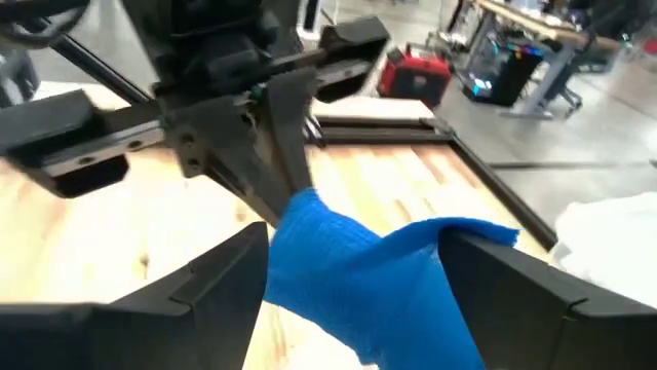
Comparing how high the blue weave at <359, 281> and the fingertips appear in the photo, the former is lower.
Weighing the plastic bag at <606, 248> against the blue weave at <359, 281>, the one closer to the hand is the blue weave.
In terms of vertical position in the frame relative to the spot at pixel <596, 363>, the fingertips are further up.
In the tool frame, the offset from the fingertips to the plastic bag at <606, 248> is 0.227 m right, 0.096 m down and 0.147 m forward.
